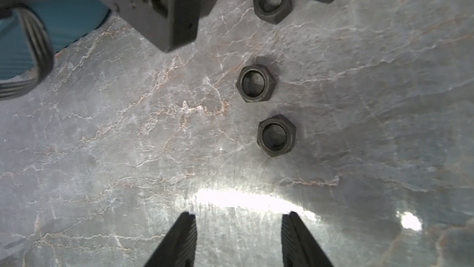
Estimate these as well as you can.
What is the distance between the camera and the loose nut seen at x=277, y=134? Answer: 12.8 cm
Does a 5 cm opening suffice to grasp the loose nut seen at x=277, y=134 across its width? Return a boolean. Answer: True
